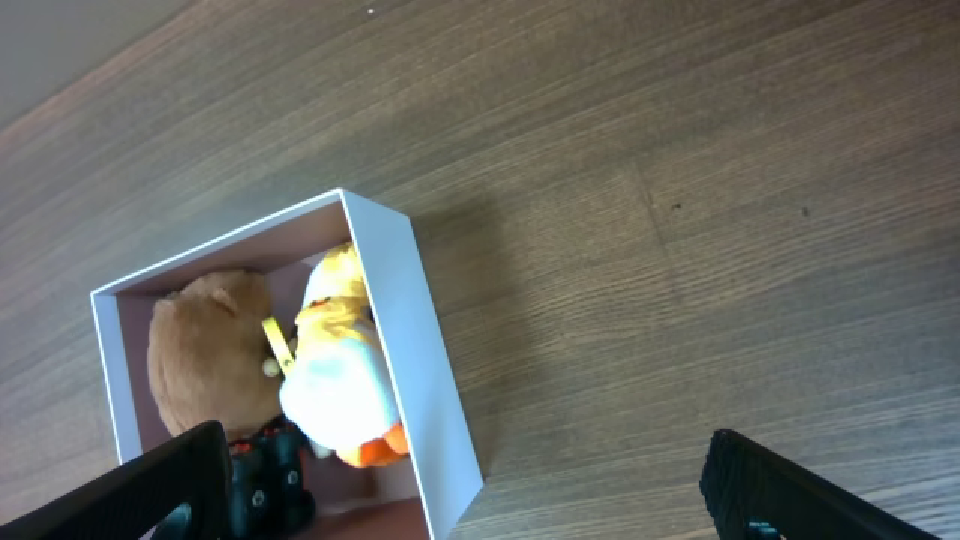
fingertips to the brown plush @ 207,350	9.7 in
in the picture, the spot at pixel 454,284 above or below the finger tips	above
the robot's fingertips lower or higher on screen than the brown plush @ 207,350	lower
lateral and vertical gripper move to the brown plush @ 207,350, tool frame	6.3 in to the left; 3.6 in down
